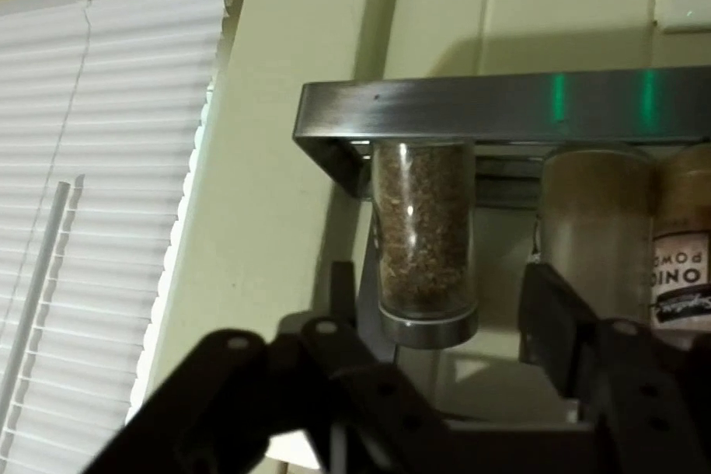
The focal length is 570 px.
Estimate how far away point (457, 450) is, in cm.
8.0
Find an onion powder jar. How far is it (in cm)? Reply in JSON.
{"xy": [705, 265], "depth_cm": 20.4}
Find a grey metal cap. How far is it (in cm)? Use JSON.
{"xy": [430, 329], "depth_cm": 23.8}
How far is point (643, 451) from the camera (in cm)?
8.0
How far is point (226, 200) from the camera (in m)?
0.326
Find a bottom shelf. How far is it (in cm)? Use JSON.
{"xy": [452, 106], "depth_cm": 21.6}
